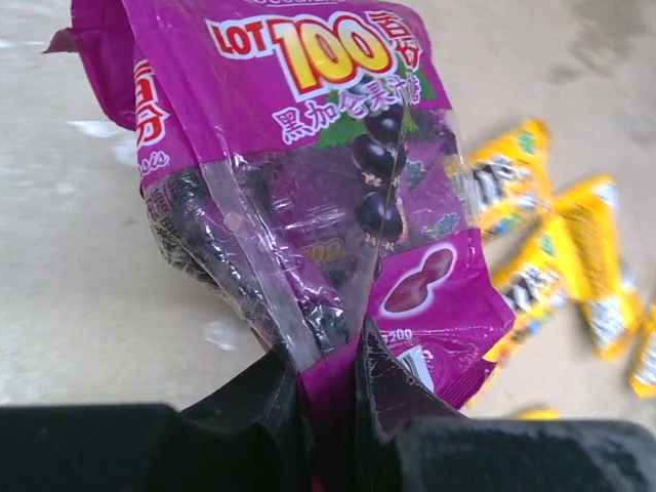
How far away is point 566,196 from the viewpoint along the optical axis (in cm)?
29.7

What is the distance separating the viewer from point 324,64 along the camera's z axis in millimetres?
130

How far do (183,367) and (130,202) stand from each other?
0.080 meters

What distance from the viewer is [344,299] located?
115 mm

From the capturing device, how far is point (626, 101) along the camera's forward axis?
1.048 feet

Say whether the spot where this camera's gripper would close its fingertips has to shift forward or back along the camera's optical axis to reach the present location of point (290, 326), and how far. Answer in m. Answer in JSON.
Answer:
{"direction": "back", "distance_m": 0.045}

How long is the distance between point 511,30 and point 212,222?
25.7cm

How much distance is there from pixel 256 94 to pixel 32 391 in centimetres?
16.4

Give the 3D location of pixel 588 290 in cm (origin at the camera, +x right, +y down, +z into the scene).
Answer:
(18.1, 3.1, 29.1)

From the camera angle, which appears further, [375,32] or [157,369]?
[157,369]

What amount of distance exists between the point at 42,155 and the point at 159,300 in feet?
0.249

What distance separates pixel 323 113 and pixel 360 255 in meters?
0.041

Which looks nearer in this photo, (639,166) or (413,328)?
(413,328)

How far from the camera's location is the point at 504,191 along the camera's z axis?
252 mm

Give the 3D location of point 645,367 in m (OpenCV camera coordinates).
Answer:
(0.259, 0.099, 0.337)

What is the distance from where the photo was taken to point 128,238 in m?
0.201

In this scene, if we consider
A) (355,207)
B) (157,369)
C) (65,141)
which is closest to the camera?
(355,207)

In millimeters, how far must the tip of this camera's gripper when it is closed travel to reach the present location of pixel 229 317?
89

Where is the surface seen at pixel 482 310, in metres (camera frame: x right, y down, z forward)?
(0.063, 0.026, 0.174)

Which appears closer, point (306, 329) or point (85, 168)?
point (306, 329)

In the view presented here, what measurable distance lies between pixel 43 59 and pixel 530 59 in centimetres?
26.9

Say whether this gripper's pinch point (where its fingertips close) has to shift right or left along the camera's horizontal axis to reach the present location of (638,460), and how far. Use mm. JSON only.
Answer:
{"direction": "right", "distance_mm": 19}

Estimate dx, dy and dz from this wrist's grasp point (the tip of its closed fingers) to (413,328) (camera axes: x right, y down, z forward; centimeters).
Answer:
(2.9, 0.4, 1.3)

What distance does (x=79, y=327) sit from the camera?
0.197 m

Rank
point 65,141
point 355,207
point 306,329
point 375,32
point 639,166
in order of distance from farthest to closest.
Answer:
point 639,166
point 65,141
point 375,32
point 355,207
point 306,329

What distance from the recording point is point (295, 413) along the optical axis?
0.071m

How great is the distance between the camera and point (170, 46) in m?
0.109
